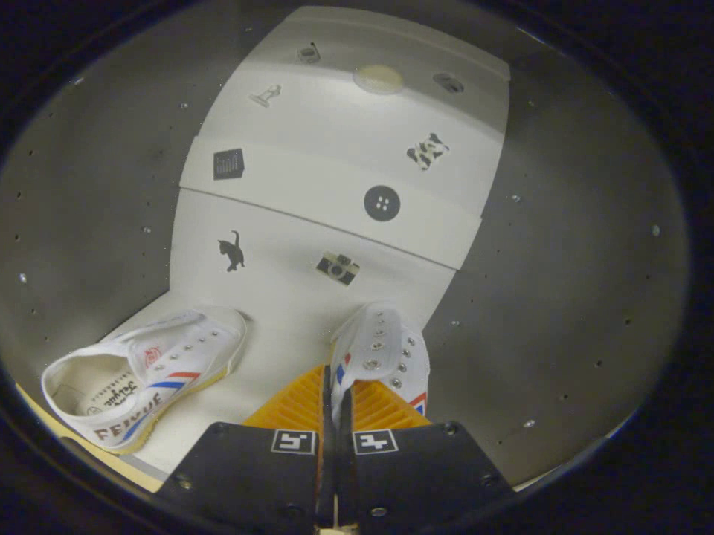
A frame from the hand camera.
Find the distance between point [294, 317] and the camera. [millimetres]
264
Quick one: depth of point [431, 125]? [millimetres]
194
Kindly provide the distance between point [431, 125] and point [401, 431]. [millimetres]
275
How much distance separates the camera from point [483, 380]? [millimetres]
153
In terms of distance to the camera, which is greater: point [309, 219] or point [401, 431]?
point [309, 219]
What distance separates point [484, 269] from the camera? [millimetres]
213
